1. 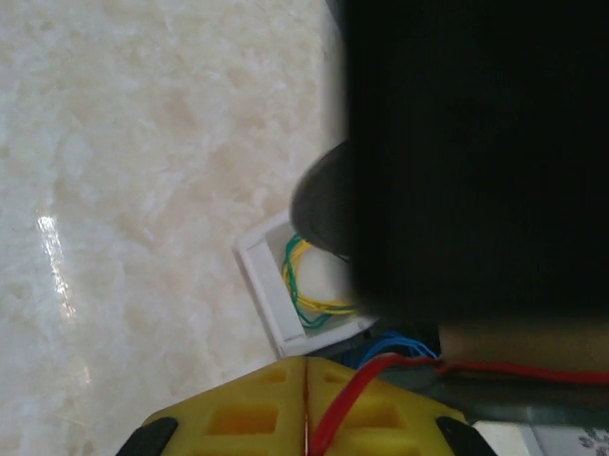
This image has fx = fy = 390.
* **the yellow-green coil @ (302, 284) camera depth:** 40.7 centimeters.
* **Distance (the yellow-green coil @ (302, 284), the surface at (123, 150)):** 22.1 centimeters.
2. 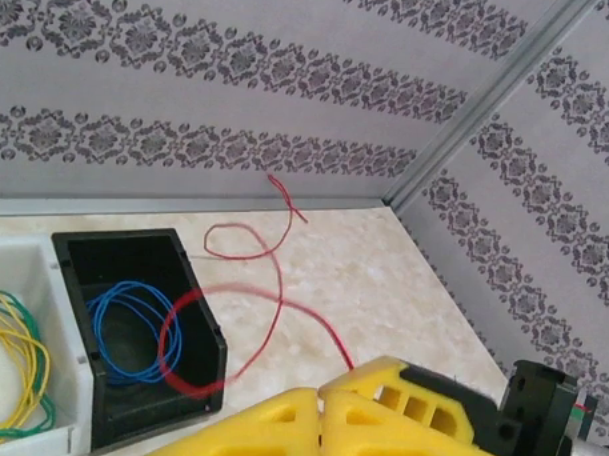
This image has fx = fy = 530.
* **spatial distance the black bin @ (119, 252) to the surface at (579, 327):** 66.2 centimeters.
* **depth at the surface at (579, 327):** 77.7 centimeters.
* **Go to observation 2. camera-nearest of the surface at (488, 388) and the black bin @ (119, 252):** The black bin @ (119, 252).
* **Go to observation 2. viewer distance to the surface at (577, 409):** 19.6 centimeters.
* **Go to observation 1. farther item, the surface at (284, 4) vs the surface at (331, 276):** The surface at (284, 4).
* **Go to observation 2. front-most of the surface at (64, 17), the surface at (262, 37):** The surface at (64, 17).
